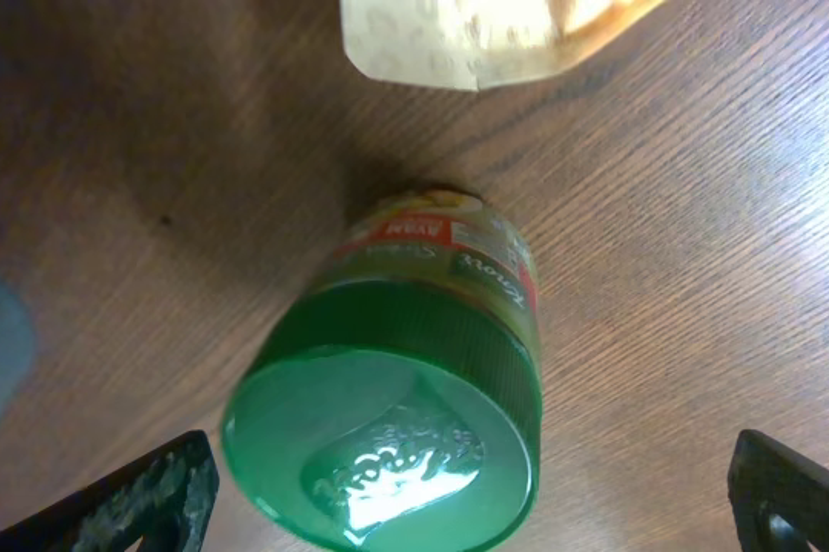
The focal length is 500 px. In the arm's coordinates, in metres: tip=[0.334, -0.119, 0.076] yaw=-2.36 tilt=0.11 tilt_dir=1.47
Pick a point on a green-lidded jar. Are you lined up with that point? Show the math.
Green-lidded jar: at (383, 420)
Spot straight below the gripper: (475, 455)
Gap right in the picture ≈ -0.018 m
Gap up in the picture ≈ 0.006 m
Picture right, in the arm's axes = (cos(yaw), sin(yaw)) = (cos(-2.36), sin(-2.36)) = (-0.710, -0.704)
Picture up, in the arm's axes = (-sin(yaw), cos(yaw)) = (0.704, -0.710)
Move = gap right × picture right + gap up × picture up = -0.018 × (-0.710, -0.704) + 0.006 × (0.704, -0.710) = (0.017, 0.008) m
Goal = tip + move = (0.334, -0.119) + (0.017, 0.008) = (0.351, -0.111) m
Length of the move = √(0.017² + 0.008²) = 0.019 m
Lined up (within 0.02 m)? 0.019 < 0.02, so yes
